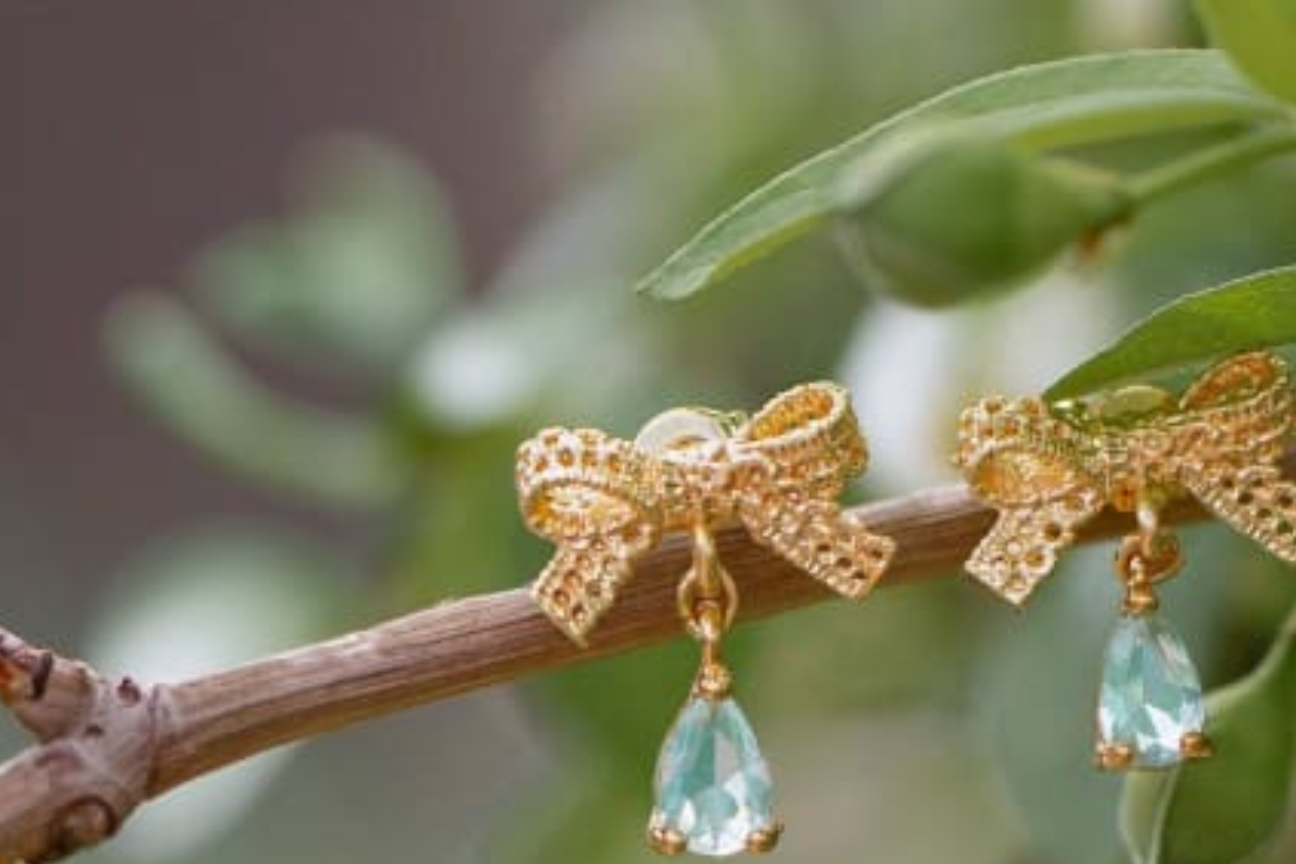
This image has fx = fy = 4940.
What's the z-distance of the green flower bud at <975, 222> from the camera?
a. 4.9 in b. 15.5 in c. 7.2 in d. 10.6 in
c
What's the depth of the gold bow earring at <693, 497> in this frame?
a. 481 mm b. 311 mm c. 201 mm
c
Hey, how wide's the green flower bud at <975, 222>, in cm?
0.6 cm
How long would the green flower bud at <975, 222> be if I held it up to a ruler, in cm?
1.0 cm
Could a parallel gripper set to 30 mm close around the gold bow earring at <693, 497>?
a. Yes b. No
a
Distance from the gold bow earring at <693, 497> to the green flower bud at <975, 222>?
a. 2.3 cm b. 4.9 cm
a
